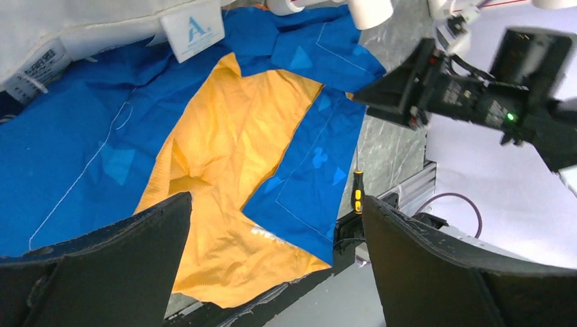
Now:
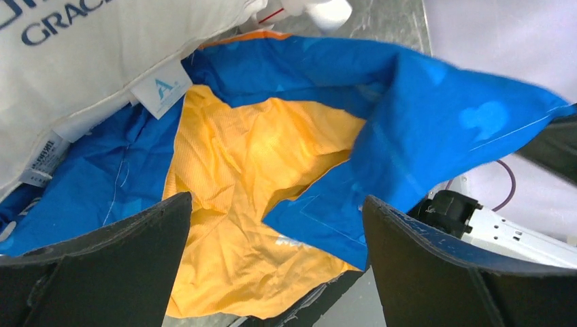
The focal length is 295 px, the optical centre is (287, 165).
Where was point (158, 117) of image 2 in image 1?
[181, 60]
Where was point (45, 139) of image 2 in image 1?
[48, 45]
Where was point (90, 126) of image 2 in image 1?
[101, 48]
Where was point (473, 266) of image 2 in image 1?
on the gripper
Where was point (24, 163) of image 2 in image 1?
[18, 65]
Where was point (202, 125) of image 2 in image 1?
[208, 86]
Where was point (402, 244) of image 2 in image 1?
on the gripper
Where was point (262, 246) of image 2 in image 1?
[237, 232]
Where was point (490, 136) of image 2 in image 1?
moved
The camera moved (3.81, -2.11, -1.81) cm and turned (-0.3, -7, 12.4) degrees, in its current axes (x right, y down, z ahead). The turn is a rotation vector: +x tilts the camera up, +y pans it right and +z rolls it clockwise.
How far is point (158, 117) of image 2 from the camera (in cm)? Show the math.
Same point in image 1: (181, 60)
Lens distortion: small
With the camera's turn undone = (181, 60) rotated by (0.3, 7, -12.4) degrees = (201, 83)
Parallax in x = 201 - 158 = 43 px
Pixels from centre = 201 - 287 = -86 px
Depth = (focal length * move right - pixels from centre * move ahead) / parallax = (295 * 3.81 - (-86) * (-1.81)) / 43 = (1123.95 - 155.66) / 43 = 968.29 / 43 = 22.5 cm
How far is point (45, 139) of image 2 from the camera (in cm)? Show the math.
Same point in image 1: (48, 45)
Lens distortion: small
With the camera's turn undone = (48, 45) rotated by (0.3, 7, -12.4) degrees = (84, 100)
Parallax in x = 84 - 45 = 39 px
Pixels from centre = 84 - 287 = -203 px
Depth = (focal length * move right - pixels from centre * move ahead) / parallax = (295 * 3.81 - (-203) * (-1.81)) / 39 = (1123.95 - 367.43) / 39 = 756.52 / 39 = 19.4 cm
